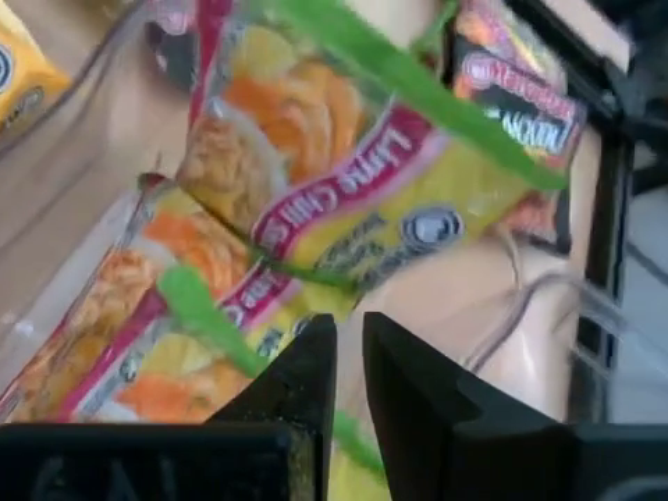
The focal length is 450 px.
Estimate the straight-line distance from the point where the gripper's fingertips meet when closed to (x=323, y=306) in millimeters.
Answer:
90

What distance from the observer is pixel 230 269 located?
0.184m

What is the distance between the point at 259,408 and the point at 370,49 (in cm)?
11.1

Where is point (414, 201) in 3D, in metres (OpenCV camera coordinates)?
(0.027, -0.017, 0.155)

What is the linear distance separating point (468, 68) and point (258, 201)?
203mm

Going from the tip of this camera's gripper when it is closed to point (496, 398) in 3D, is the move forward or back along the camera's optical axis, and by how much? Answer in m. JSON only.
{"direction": "back", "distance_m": 0.044}

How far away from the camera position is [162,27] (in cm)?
23.5

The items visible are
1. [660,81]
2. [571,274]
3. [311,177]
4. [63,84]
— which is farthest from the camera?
[660,81]

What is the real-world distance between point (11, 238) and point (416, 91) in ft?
0.592

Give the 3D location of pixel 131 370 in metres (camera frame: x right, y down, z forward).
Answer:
(-0.061, 0.036, 0.131)

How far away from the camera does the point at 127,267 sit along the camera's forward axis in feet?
0.545

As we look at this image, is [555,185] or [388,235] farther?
[388,235]

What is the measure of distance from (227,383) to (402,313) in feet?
0.530

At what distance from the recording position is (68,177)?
0.208m

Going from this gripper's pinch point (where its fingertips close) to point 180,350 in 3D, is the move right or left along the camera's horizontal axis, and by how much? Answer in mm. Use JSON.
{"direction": "left", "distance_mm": 51}

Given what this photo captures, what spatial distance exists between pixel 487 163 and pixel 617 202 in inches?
12.75

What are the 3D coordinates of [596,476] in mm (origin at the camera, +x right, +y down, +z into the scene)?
(21, 18, 37)

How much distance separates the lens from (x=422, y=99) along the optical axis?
0.138 m

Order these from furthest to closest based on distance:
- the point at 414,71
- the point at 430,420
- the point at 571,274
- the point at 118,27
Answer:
the point at 571,274 → the point at 118,27 → the point at 414,71 → the point at 430,420

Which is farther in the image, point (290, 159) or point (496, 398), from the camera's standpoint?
point (290, 159)

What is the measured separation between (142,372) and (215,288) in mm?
52

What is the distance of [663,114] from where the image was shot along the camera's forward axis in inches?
94.98

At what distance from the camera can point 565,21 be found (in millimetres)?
461

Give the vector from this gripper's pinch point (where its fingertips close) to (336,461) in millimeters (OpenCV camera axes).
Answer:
(-2, 51, 40)

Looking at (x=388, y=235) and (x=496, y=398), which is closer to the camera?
(x=496, y=398)

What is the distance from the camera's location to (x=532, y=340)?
332mm

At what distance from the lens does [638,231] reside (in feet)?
6.869
